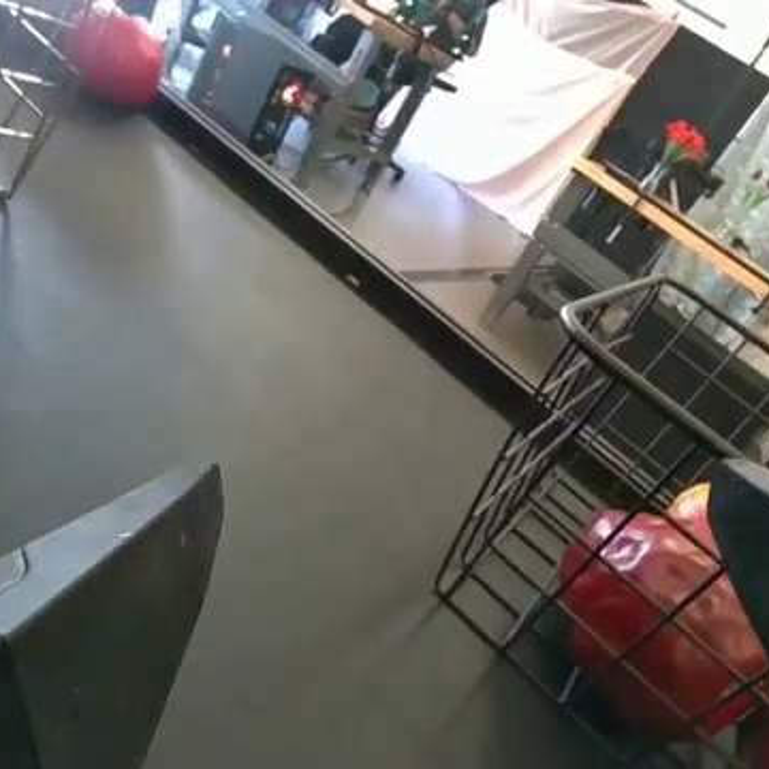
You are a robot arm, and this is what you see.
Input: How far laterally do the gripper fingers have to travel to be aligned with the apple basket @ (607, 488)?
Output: 4.1 inches right
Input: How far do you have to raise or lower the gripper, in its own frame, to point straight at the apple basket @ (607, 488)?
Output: 6.1 inches down
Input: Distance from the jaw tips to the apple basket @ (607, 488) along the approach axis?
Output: 11.0 inches
